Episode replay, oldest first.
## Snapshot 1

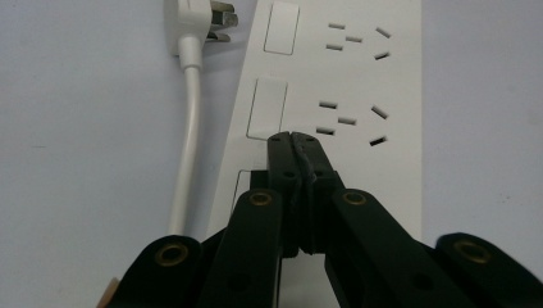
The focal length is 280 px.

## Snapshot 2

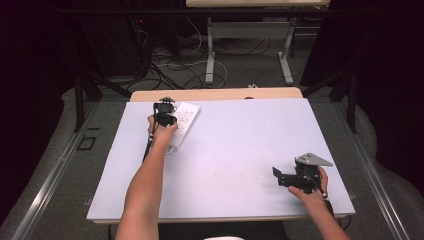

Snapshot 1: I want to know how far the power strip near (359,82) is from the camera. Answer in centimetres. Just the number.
13.2
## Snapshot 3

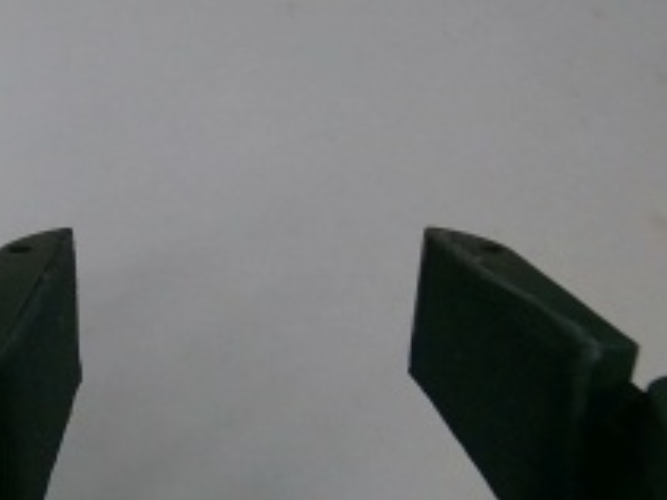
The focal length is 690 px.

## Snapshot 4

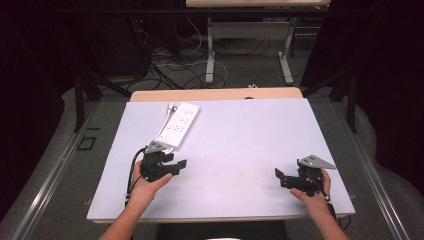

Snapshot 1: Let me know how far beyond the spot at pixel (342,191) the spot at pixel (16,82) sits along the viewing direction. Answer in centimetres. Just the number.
7.5
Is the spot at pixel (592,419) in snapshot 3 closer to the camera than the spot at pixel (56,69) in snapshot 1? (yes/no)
Yes
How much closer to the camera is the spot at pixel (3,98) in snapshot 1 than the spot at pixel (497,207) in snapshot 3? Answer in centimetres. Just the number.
9.6
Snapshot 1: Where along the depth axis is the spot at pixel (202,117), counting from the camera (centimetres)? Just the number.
15.0
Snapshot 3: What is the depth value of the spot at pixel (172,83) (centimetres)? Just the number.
22.8
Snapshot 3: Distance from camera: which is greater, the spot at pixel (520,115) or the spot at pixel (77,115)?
spot at pixel (520,115)
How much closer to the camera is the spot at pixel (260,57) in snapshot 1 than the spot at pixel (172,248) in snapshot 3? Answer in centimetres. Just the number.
5.9
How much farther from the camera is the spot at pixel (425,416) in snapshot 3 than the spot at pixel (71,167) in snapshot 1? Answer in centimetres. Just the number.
5.2
